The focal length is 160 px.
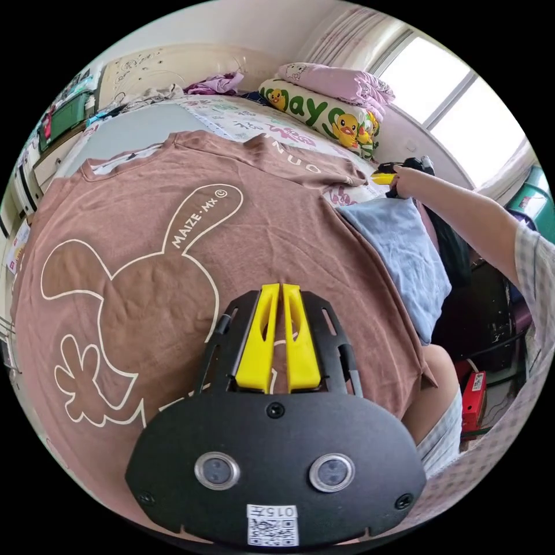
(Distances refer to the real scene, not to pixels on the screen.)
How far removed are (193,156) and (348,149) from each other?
3.097ft

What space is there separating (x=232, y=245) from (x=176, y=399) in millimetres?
148

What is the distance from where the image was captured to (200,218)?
0.522 feet

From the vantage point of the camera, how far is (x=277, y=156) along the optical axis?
10.83 inches

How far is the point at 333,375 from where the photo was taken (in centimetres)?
6.1

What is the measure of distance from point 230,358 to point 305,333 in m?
0.039

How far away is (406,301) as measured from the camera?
0.217 meters

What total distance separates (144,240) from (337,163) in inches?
20.58

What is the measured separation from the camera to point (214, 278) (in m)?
0.140

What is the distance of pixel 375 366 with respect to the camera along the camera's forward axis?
0.162 metres

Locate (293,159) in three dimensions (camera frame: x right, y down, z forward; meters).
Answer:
(0.031, -0.287, 0.309)

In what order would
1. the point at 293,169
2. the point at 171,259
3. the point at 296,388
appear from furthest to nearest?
the point at 293,169
the point at 171,259
the point at 296,388

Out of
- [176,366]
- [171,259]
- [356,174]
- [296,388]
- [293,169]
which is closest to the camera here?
[296,388]

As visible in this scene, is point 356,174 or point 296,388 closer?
point 296,388

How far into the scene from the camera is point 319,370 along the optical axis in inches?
2.53

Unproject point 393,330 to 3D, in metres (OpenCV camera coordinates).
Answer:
(0.167, 0.069, 0.198)

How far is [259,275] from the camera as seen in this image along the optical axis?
0.158m

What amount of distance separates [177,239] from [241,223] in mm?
73

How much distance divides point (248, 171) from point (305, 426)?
0.297m

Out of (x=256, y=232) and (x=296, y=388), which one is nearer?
(x=296, y=388)

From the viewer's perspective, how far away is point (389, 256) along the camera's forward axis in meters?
0.230

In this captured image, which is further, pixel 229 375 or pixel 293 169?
pixel 293 169

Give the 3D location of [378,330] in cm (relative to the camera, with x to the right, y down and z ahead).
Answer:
(13.2, 6.2, 18.8)
